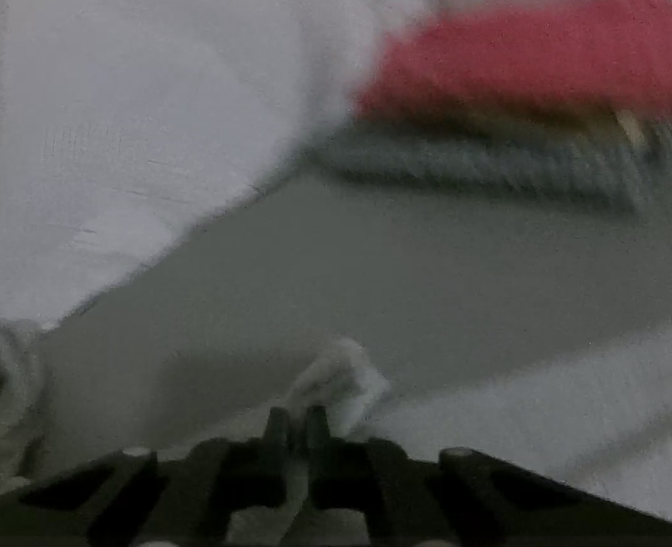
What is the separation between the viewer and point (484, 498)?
0.227ft

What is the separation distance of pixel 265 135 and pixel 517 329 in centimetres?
32.2

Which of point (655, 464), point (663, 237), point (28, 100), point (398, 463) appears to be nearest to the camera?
point (398, 463)

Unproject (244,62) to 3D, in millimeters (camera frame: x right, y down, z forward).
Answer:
(-87, -210, 428)

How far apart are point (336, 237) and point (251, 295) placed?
0.080m

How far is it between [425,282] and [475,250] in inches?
1.53

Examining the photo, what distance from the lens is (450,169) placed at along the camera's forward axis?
1.042ft

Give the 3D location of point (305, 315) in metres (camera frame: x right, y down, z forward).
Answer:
(-0.021, 0.028, 0.317)

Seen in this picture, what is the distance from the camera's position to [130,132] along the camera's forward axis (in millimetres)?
401

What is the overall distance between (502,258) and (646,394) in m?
0.127

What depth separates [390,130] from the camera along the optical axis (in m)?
0.343

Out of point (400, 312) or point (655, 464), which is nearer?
point (655, 464)

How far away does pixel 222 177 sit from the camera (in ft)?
1.489

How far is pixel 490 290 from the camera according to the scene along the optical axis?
0.272 metres

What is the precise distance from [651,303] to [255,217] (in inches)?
13.69

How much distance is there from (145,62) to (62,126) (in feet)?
0.321

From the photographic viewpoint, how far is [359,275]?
32.9 centimetres

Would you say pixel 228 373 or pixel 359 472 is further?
pixel 228 373

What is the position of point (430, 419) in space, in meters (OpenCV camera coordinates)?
(0.048, 0.072, 0.225)

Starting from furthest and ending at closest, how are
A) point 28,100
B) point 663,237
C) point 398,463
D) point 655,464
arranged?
point 28,100
point 663,237
point 655,464
point 398,463

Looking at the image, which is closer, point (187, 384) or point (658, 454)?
point (658, 454)

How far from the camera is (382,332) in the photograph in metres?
0.283

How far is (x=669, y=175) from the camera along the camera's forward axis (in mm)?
260
